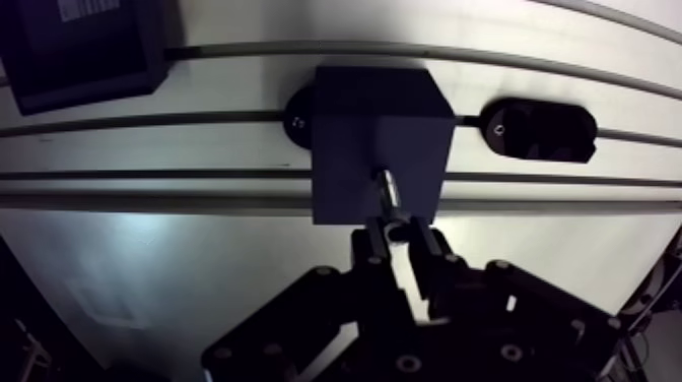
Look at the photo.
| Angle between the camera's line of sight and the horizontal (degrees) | 54 |
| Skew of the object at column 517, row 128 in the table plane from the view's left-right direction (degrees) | 11 |
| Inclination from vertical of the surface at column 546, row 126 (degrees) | 22 |
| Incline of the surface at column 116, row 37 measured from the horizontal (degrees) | 3 |
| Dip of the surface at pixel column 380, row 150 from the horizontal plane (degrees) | 1 |
